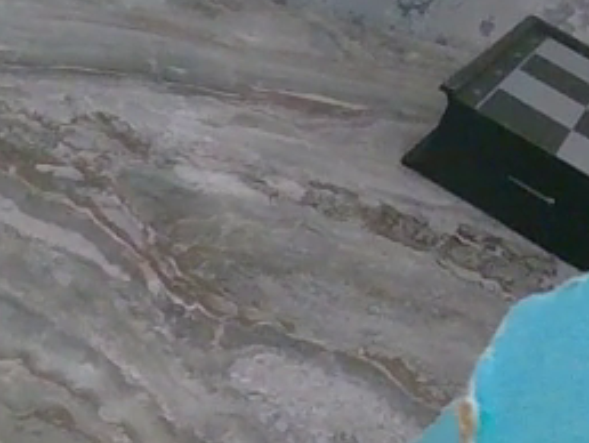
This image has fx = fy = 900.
Looking at pixel (218, 208) and pixel (90, 293), the camera sits closer to pixel (90, 293).
Of pixel (542, 325) and pixel (450, 238), the more distant from the viewpoint is pixel (450, 238).
Seen from the camera, pixel (10, 350) lies at a depth of 24.5cm.
Comparing pixel (469, 425) with pixel (229, 145), the nearer to the camera is pixel (469, 425).
